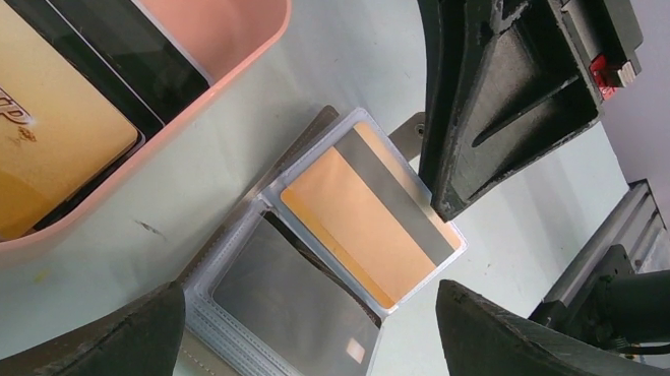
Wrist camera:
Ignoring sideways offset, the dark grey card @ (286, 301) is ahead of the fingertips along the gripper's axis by 1.8 cm.
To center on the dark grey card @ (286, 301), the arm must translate left.
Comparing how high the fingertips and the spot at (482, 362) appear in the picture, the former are higher.
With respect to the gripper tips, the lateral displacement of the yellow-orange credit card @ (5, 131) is 8.9 cm to the left.
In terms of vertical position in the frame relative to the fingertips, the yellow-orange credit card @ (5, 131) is further up.
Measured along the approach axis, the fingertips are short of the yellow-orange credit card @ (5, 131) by 2.4 cm.
